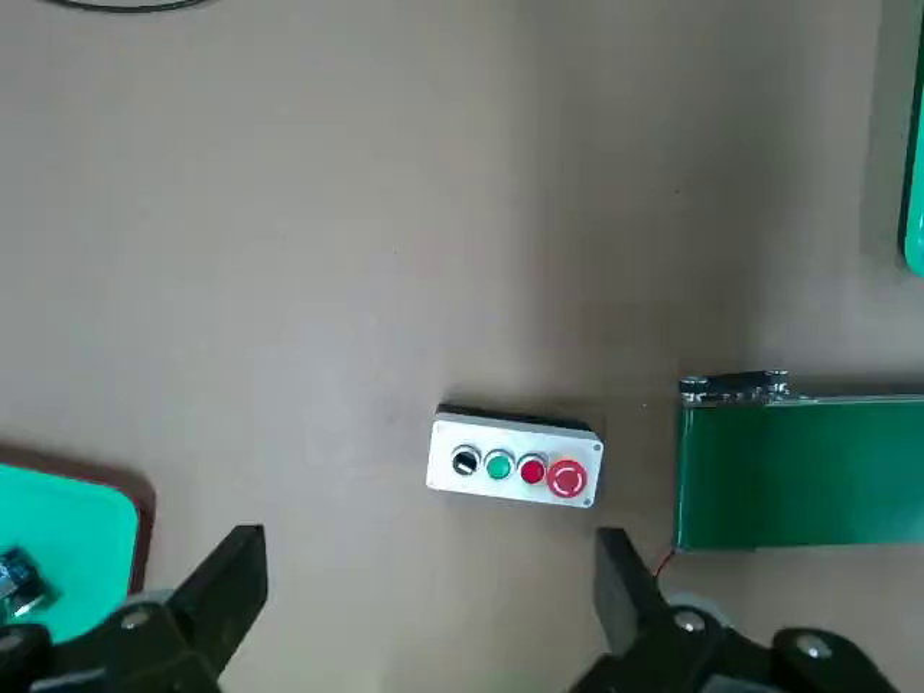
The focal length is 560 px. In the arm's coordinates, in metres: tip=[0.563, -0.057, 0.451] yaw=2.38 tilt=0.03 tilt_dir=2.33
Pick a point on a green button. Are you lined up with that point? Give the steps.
Green button: pixel (498, 465)
Spot straight below the gripper: (451, 347)
Offset right in the image ≈ 0.046 m
Offset up in the image ≈ -0.108 m
Image right, in the arm's axes = (cos(yaw), sin(yaw)) = (cos(2.38), sin(2.38)) = (-0.724, 0.690)
Image up, in the arm's axes = (-sin(yaw), cos(yaw)) = (-0.690, -0.724)
Move = offset right × image right + offset up × image up = 0.046 × (-0.724, 0.690) + (-0.108) × (-0.690, -0.724) = (0.041, 0.110) m
Target = tip + move = (0.563, -0.057) + (0.041, 0.110) = (0.604, 0.053) m
Length of the move = √(0.041² + 0.110²) = 0.117 m
Lined up (within 0.02 m)? 0.117 ≥ 0.02, so no
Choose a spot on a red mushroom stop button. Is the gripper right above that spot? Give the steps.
Red mushroom stop button: pixel (566, 480)
Spot straight below the gripper: (451, 347)
Offset right in the image ≈ 0.111 m
Offset up in the image ≈ -0.119 m
Image right, in the arm's axes = (cos(yaw), sin(yaw)) = (cos(2.38), sin(2.38)) = (-0.724, 0.690)
Image up, in the arm's axes = (-sin(yaw), cos(yaw)) = (-0.690, -0.724)
Move = offset right × image right + offset up × image up = 0.111 × (-0.724, 0.690) + (-0.119) × (-0.690, -0.724) = (0.002, 0.163) m
Target = tip + move = (0.563, -0.057) + (0.002, 0.163) = (0.565, 0.106) m
Length of the move = √(0.002² + 0.163²) = 0.163 m
Lined up (within 0.02 m)? 0.163 ≥ 0.02, so no
